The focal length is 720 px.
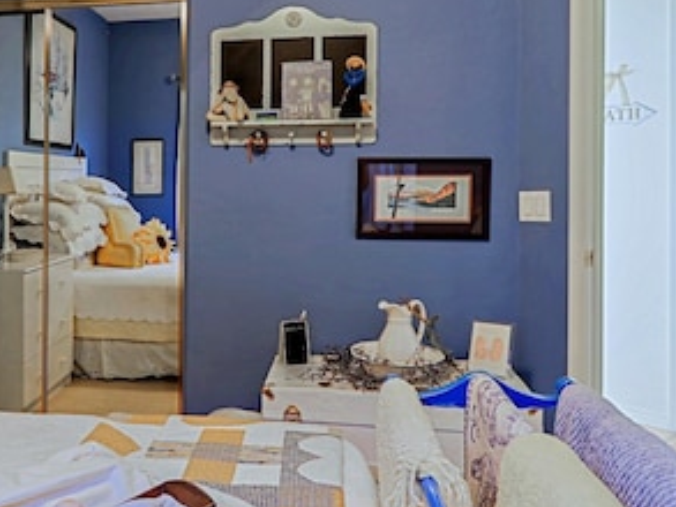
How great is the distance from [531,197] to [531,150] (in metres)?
0.18

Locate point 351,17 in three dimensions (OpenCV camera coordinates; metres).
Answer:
(0.05, -1.00, 3.02)

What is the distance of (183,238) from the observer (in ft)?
10.3

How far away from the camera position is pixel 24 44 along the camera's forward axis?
3.07 meters

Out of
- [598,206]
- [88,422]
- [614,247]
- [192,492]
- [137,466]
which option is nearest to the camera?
[192,492]

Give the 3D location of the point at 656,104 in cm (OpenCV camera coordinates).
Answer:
(155, -76, 391)

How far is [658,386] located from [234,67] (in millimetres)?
2617

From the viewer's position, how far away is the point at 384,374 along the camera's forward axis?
2.82 m

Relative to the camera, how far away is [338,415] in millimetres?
2717

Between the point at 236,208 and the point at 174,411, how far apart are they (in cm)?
95

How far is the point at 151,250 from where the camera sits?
10.6ft

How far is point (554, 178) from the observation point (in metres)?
2.96

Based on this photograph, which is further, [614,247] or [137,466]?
[614,247]

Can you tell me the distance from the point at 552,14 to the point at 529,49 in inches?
6.2

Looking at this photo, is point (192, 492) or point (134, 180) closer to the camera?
point (192, 492)

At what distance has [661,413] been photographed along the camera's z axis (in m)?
4.00

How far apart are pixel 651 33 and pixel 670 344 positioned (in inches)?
60.7

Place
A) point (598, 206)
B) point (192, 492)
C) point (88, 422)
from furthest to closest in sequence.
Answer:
point (598, 206), point (88, 422), point (192, 492)

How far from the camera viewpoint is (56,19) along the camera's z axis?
3.08m

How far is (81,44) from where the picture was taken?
3.14 metres

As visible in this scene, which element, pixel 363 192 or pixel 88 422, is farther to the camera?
pixel 363 192

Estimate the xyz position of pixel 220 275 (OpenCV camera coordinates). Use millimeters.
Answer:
(-520, 94, 3144)

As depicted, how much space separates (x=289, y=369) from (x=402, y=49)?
139 cm
